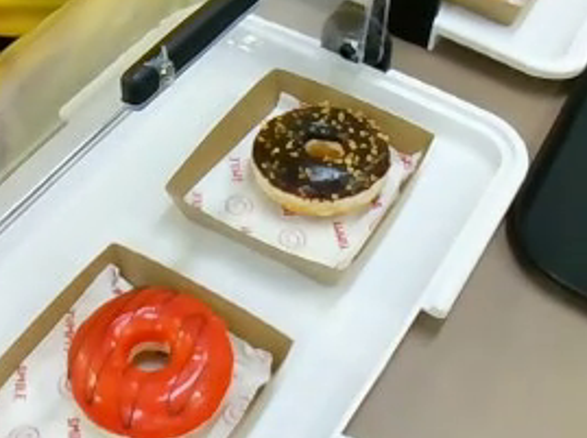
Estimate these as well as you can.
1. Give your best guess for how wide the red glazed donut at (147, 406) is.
approximately 8.8 centimeters
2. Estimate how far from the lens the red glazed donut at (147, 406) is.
approximately 40.5 centimeters
